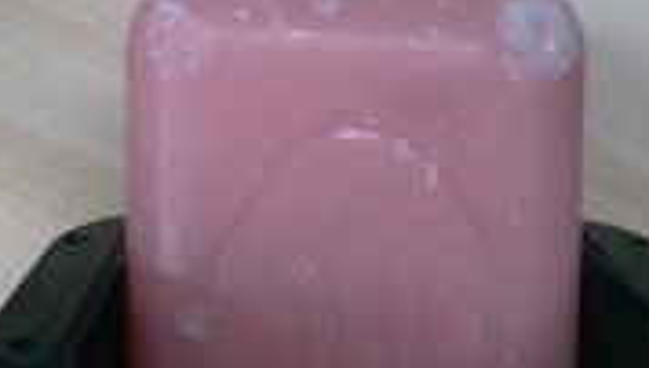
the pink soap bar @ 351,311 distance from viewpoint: 8.0 centimeters.
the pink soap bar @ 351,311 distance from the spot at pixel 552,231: 2.3 centimeters.
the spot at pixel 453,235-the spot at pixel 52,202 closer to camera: The spot at pixel 453,235.
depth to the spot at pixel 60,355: 6.7 centimeters.
